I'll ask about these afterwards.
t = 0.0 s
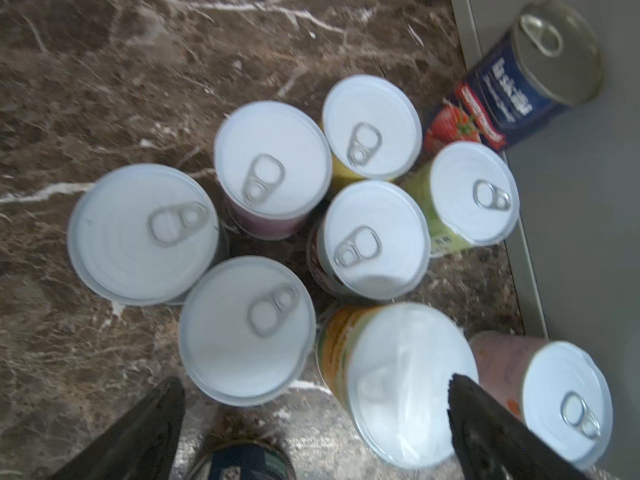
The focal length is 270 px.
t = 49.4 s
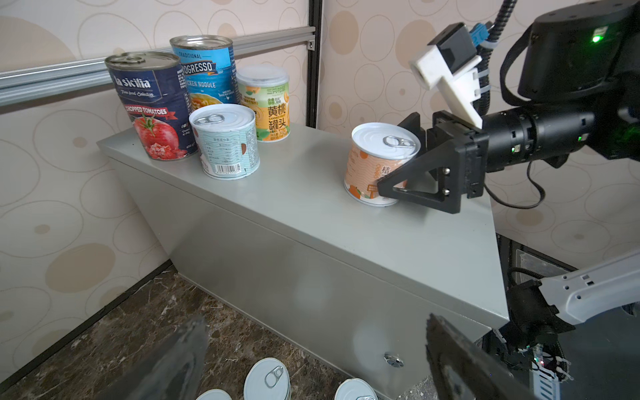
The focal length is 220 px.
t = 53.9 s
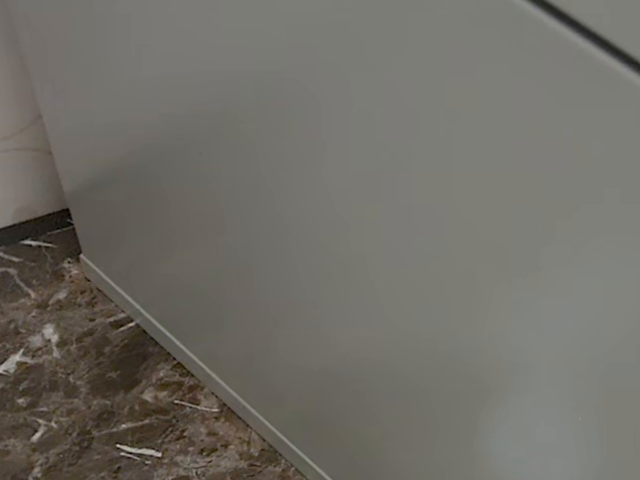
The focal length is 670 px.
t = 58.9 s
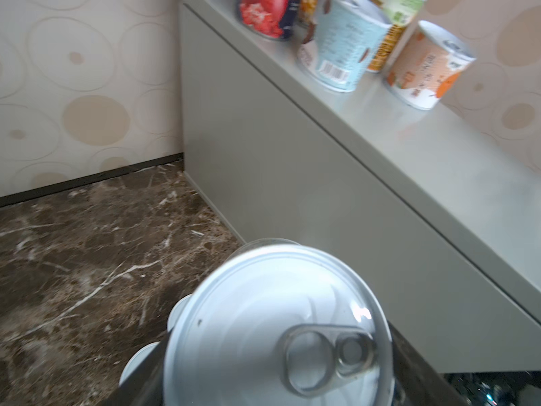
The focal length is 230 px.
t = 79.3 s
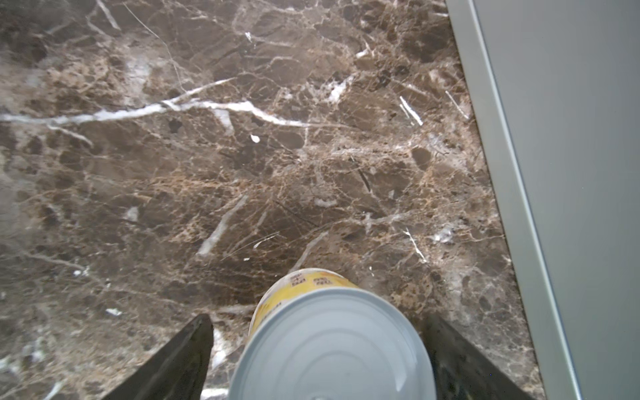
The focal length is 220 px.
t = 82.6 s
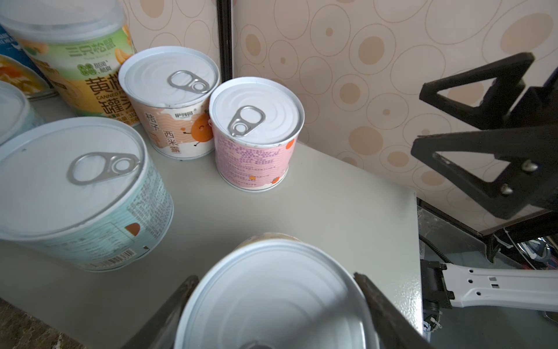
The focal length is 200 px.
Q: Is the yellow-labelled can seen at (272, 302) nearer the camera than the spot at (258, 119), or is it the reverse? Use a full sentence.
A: Between the yellow-labelled can seen at (272, 302) and the spot at (258, 119), the one that comes first in depth is the yellow-labelled can seen at (272, 302).
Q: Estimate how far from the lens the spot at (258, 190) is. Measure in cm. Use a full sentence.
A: The distance between the camera and the spot at (258, 190) comes out to 18.4 cm.
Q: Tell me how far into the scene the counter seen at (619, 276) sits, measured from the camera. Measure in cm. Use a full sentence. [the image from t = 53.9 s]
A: Seen from the camera, the counter seen at (619, 276) lies at a depth of 18.4 cm.
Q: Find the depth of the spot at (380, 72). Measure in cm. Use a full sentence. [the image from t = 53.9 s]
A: From the look of it, the spot at (380, 72) is 22.9 cm from the camera.
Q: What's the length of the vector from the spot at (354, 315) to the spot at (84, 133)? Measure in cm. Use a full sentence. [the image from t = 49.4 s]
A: The real-world distance between the spot at (354, 315) and the spot at (84, 133) is approximately 52.4 cm.
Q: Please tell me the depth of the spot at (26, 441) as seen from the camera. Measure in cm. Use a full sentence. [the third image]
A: The camera is separated from the spot at (26, 441) by 45.7 cm.
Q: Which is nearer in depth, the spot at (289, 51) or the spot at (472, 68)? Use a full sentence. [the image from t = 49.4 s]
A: Of the spot at (289, 51) and the spot at (472, 68), the camera is closer to the spot at (472, 68).
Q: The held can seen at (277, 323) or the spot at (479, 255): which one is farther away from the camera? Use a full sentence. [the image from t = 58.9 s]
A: Depth comparison of the held can seen at (277, 323) and the spot at (479, 255): the farther is the spot at (479, 255).
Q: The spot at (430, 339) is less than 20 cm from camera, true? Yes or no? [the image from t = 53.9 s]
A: No
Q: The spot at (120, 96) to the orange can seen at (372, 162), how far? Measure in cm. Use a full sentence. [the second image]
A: The direct distance between the spot at (120, 96) and the orange can seen at (372, 162) works out to 29.4 cm.
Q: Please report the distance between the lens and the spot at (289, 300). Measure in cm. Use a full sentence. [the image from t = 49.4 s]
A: From the look of it, the spot at (289, 300) is 34.3 cm from the camera.
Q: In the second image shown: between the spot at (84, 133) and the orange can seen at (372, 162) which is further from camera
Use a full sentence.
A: From the camera's viewpoint, the farther of the spot at (84, 133) and the orange can seen at (372, 162) is the spot at (84, 133).
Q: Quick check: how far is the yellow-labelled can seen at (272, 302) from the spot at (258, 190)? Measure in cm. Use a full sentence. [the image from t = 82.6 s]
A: Measured point to point, the yellow-labelled can seen at (272, 302) and the spot at (258, 190) are 11.3 cm apart.
